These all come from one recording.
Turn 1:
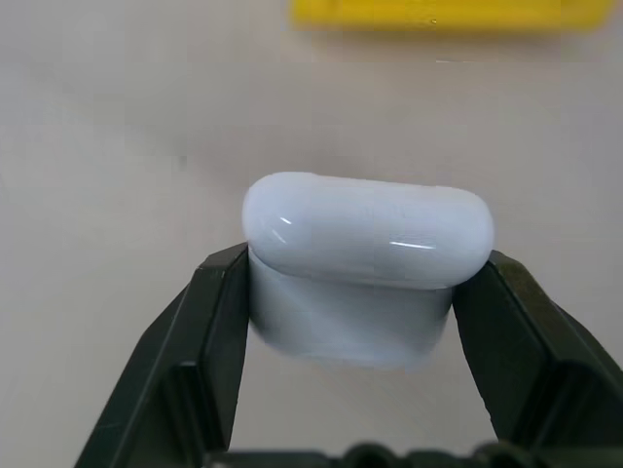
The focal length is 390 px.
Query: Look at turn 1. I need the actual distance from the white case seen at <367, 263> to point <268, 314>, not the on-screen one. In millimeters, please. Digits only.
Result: 28
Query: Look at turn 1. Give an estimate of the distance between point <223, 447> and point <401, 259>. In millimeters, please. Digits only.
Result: 47
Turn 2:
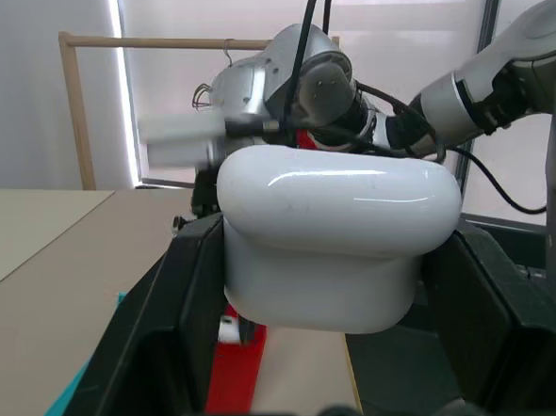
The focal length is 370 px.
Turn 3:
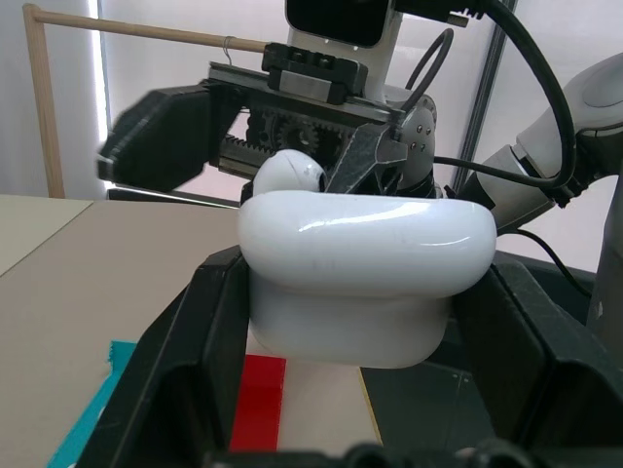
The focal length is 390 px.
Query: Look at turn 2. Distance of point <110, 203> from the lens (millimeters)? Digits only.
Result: 669
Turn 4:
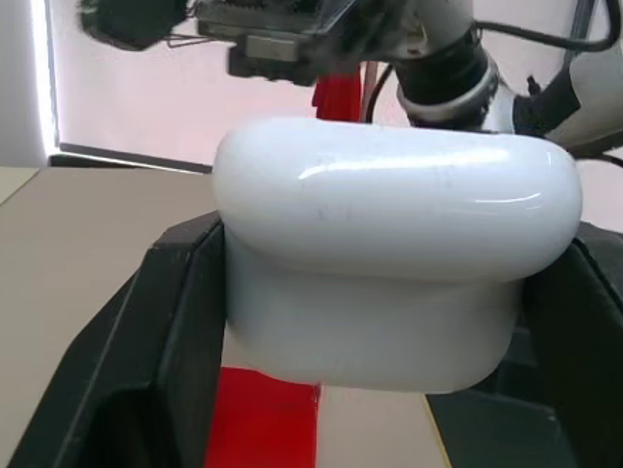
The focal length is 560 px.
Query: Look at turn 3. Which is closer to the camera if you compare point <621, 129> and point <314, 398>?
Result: point <621, 129>
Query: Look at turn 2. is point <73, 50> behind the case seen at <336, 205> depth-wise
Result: yep
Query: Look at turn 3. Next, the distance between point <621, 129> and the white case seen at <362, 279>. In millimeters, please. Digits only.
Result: 268
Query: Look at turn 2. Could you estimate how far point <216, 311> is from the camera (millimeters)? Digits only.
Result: 85
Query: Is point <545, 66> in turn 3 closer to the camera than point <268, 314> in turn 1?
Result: nope
